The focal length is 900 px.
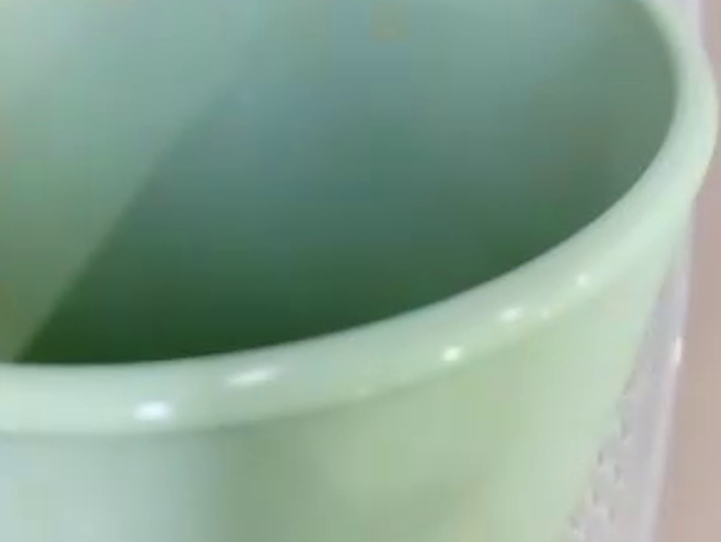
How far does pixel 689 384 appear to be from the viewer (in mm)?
288

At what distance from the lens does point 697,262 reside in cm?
28.4

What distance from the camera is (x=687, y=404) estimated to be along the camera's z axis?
0.289m

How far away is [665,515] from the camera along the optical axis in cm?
29.2

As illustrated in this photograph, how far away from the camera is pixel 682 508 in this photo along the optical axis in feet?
0.961

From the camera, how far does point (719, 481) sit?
0.961 feet
